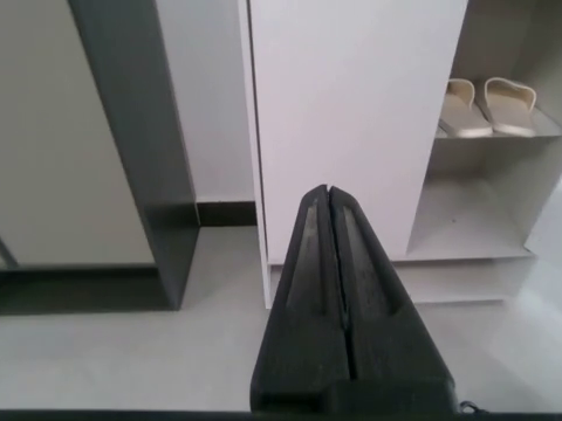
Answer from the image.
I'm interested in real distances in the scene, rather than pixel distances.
Distance, the spot at pixel (473, 157) to the spot at pixel (95, 256)? Round it.
=> I'd say 80cm.
Distance, the spot at pixel (146, 229) to the spot at pixel (49, 395)? Round it.
=> I'd say 35cm.
Distance, the spot at pixel (315, 163) to the spot at pixel (115, 208)? Round it.
=> I'd say 32cm.
